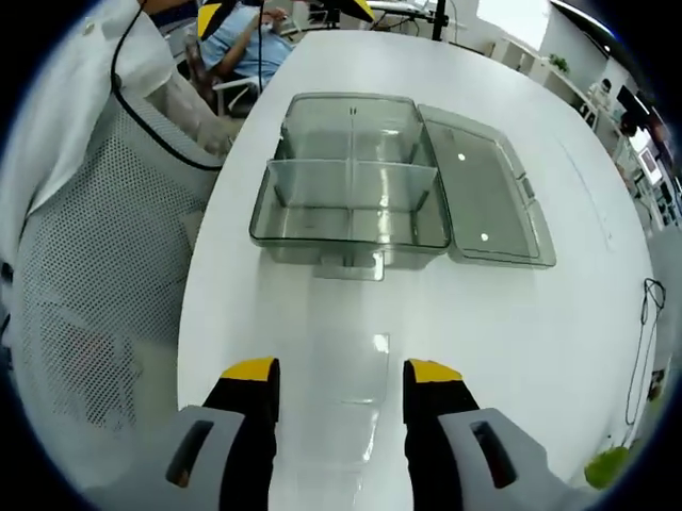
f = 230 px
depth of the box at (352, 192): 0.16 m.
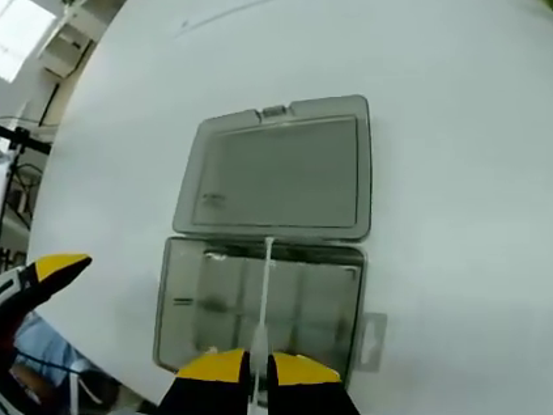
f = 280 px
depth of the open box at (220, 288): 0.24 m.
